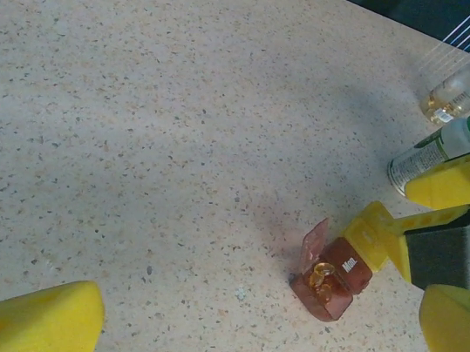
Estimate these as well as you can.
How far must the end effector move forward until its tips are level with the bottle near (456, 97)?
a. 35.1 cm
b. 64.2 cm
a. 35.1 cm
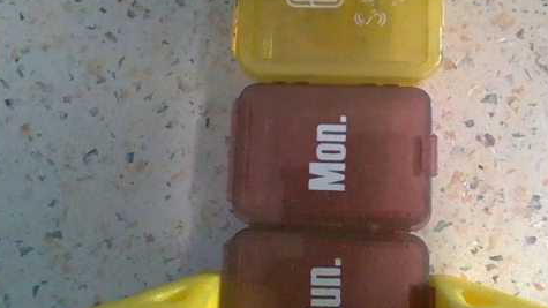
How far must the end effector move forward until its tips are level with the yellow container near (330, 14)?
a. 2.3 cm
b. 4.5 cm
a. 2.3 cm
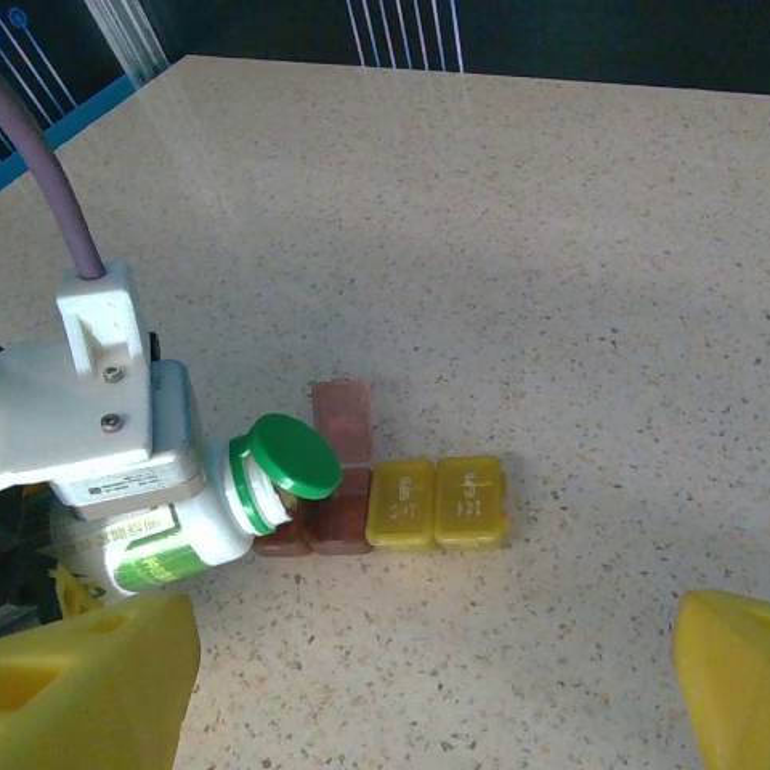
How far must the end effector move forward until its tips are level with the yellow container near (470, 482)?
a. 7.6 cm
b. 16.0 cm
b. 16.0 cm
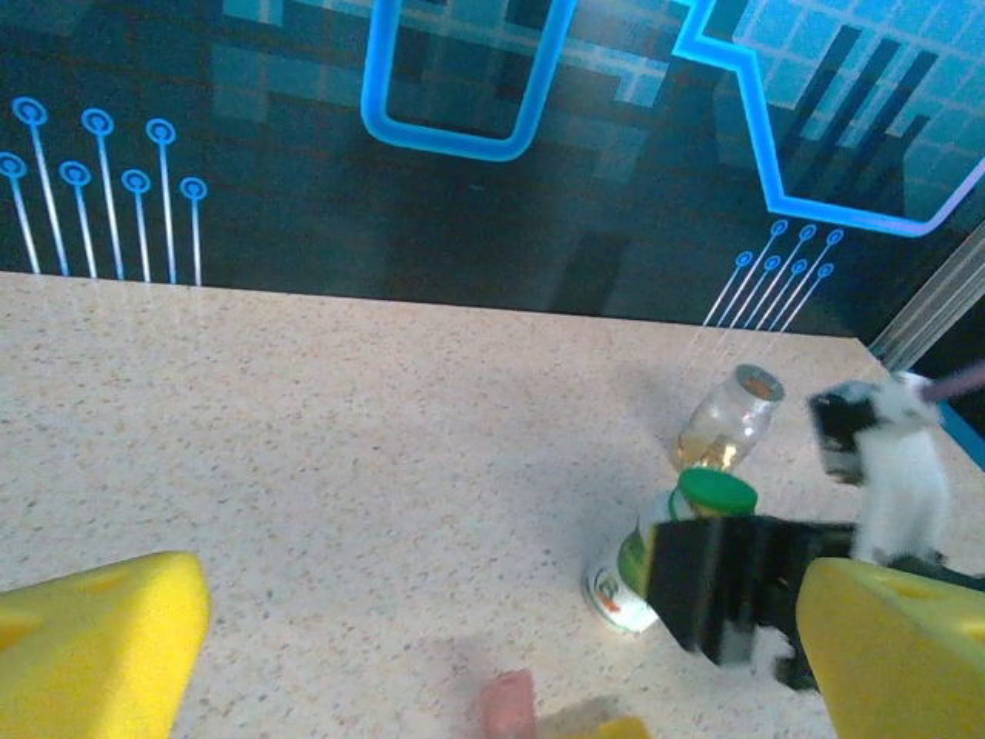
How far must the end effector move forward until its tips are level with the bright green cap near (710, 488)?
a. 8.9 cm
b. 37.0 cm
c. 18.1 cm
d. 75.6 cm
c. 18.1 cm
